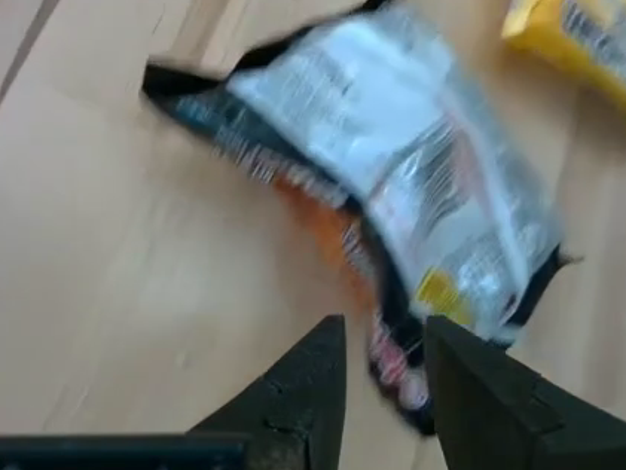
Which lies at a shorter distance from the camera: the surface at x=98, y=130 or the surface at x=543, y=362?
A) the surface at x=98, y=130
B) the surface at x=543, y=362
A
The surface at x=464, y=61 is how far from the camera?
A) 0.320 metres
B) 0.217 metres
B
The surface at x=412, y=89 is how far from the camera?
A) 0.200 metres
B) 0.128 metres
C) 0.053 metres
D) 0.082 metres
B
Nearer to camera: the surface at x=318, y=299, or the surface at x=31, y=39?
A) the surface at x=31, y=39
B) the surface at x=318, y=299
A
What's the camera depth reading for the surface at x=204, y=332?
A) 0.049 metres
B) 0.088 metres
C) 0.157 metres
D) 0.028 metres
C
If you measured straight from the surface at x=464, y=61 to the surface at x=318, y=299 with a ruler, what would you get?
A) 0.091 metres
B) 0.044 metres
C) 0.130 metres
D) 0.063 metres
C
